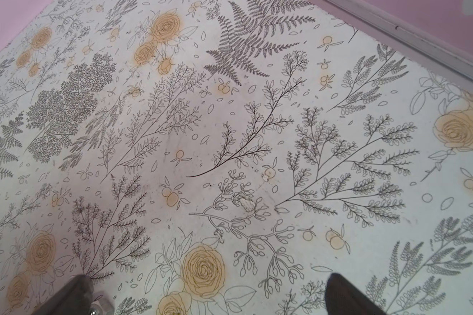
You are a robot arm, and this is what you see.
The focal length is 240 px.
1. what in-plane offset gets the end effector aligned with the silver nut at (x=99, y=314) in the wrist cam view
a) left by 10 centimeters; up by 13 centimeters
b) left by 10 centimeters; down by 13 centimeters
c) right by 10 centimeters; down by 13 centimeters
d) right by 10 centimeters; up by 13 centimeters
b)
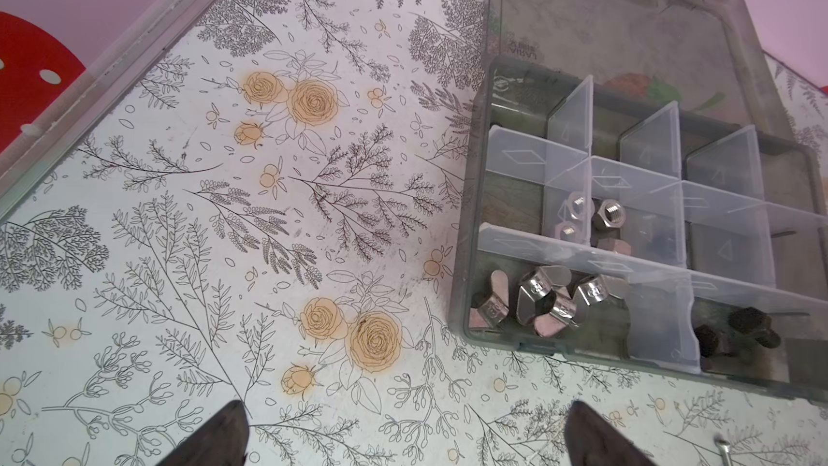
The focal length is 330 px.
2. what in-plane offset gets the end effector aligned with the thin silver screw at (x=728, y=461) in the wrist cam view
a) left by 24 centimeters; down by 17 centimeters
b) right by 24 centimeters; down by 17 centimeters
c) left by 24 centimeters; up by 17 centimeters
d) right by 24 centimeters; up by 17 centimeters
b)
